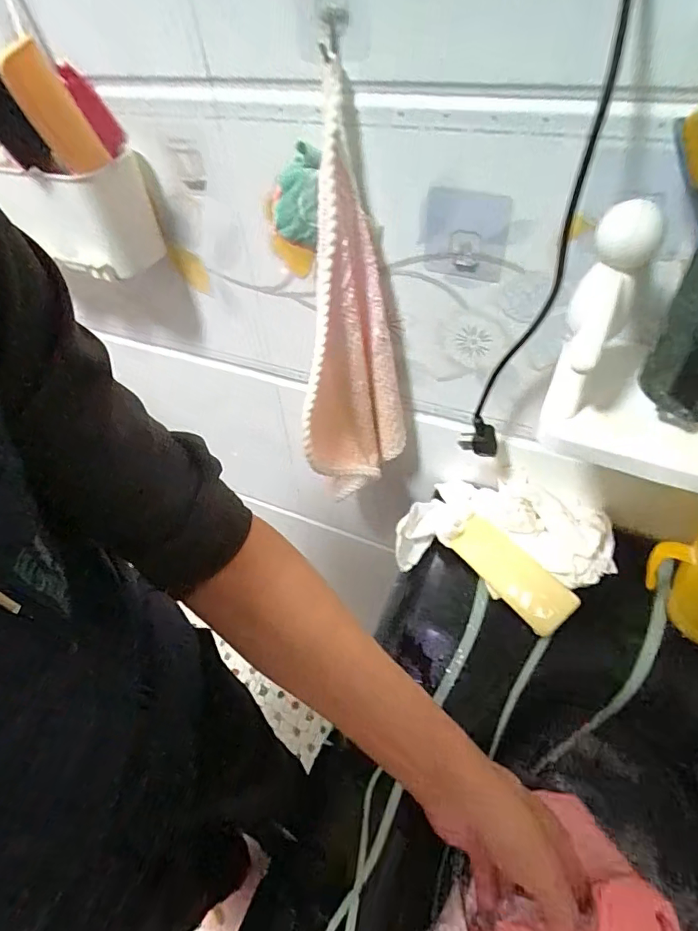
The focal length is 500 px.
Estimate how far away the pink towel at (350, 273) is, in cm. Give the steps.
Edge pixels: (324, 64), (374, 479)
Actual size ≈ 38.7 cm
Size in pixels = sqrt((374 - 324)^2 + (479 - 64)^2) = 418 px
Depth = focal length * actual size / size in pixels = 500 * 38.7 / 418 = 46.3 cm
